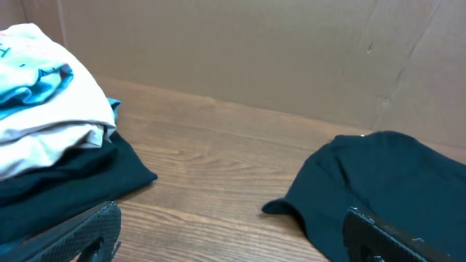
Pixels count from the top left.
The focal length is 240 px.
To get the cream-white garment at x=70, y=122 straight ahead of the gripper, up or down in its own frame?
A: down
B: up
A
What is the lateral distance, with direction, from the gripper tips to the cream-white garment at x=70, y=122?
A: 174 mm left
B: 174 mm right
A
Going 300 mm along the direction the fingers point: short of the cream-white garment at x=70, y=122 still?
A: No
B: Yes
A
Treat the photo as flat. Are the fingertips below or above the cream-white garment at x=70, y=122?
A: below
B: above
A
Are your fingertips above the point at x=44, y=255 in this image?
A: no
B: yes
B
